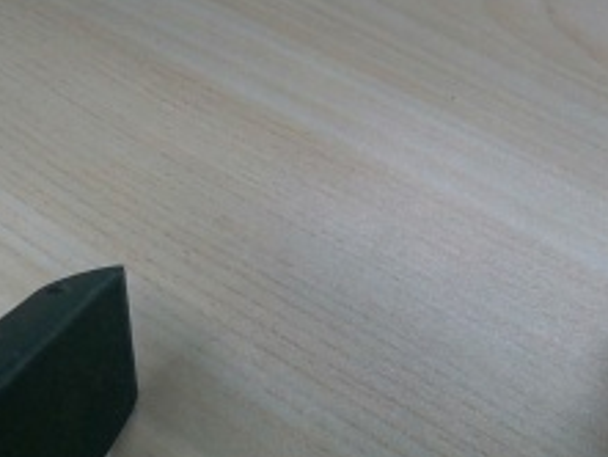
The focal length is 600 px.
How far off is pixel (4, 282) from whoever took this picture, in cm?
7.2
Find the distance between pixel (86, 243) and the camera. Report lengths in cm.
7.4
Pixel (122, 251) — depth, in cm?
7.3
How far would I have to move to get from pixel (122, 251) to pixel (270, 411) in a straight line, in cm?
2.7
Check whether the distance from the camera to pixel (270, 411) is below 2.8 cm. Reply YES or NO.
NO
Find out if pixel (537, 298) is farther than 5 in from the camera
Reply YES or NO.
NO
